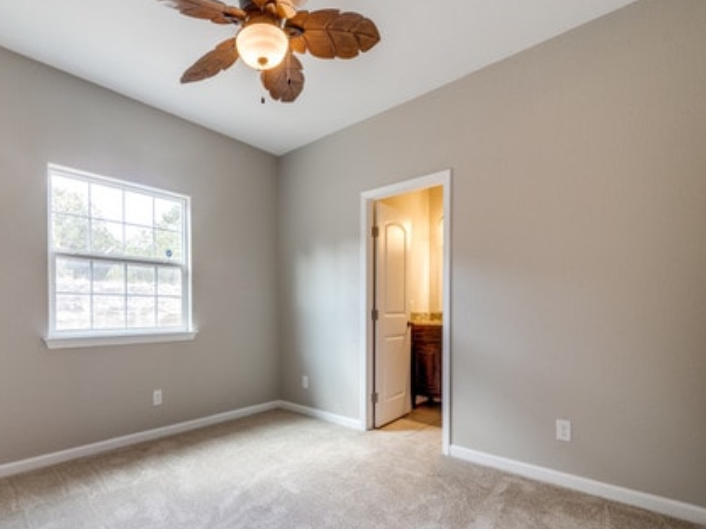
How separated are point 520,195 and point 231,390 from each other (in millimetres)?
2875

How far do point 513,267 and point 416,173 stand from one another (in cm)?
105

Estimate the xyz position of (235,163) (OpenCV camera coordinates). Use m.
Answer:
(-1.17, -0.93, 3.94)

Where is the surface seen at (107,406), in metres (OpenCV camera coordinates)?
(-1.86, 1.08, 2.71)

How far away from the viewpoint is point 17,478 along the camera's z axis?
211 centimetres

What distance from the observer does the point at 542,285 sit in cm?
263

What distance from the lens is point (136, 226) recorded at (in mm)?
3105

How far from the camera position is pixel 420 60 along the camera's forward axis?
290 cm

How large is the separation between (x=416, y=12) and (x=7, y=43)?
2483 millimetres

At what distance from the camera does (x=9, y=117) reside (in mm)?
2486

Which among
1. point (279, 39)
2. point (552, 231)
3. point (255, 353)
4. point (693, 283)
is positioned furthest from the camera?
point (255, 353)

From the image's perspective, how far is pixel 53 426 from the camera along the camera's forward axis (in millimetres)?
2402

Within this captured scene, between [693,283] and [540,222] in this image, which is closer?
[693,283]

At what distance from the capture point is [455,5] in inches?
96.5

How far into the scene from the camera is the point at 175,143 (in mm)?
3435

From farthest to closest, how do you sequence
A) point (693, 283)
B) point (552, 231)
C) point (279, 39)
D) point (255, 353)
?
point (255, 353) → point (552, 231) → point (693, 283) → point (279, 39)

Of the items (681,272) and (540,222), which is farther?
(540,222)

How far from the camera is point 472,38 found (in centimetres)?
272

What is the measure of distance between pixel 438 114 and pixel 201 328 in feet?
8.45

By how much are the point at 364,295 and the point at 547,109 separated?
5.89 feet

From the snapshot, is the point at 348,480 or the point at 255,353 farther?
the point at 255,353

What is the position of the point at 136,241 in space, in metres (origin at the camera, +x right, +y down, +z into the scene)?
(-1.76, -0.16, 3.09)

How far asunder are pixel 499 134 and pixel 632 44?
2.38 feet
